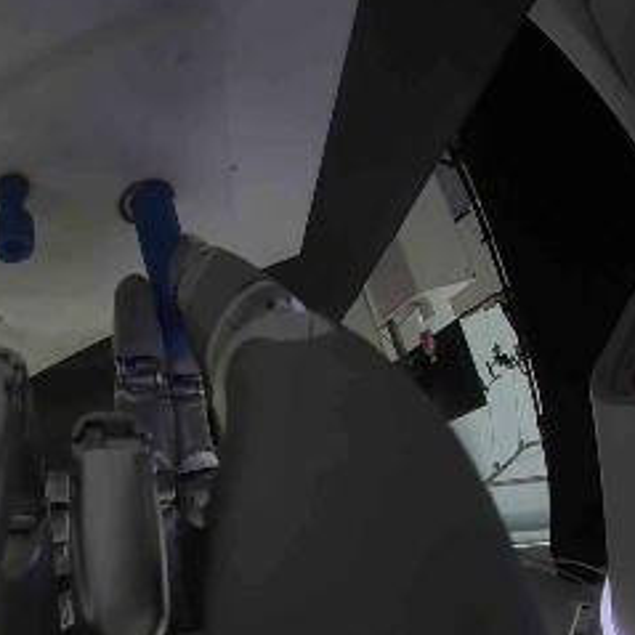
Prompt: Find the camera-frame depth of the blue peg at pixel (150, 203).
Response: Its depth is about 0.128 metres.

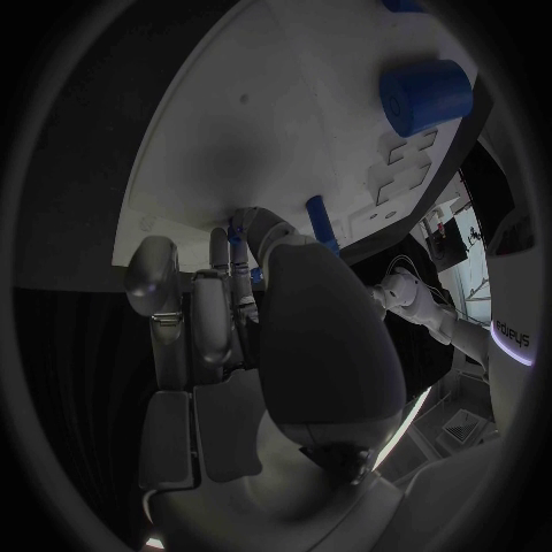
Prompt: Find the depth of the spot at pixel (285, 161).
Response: Its depth is about 0.083 metres.

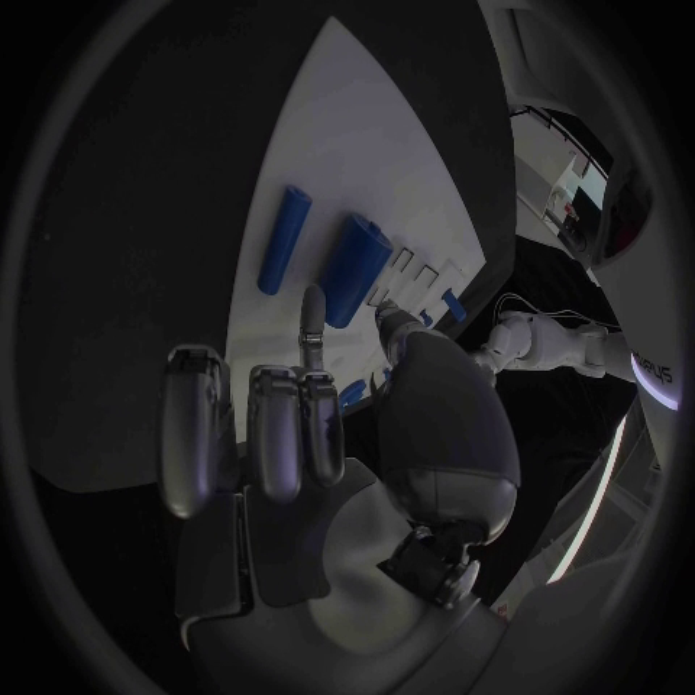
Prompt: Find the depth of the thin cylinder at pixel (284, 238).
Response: Its depth is about 0.090 metres.

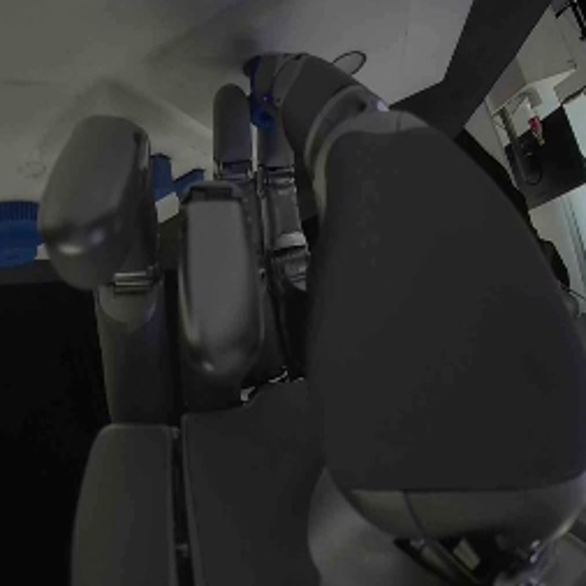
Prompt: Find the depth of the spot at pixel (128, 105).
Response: Its depth is about 0.116 metres.

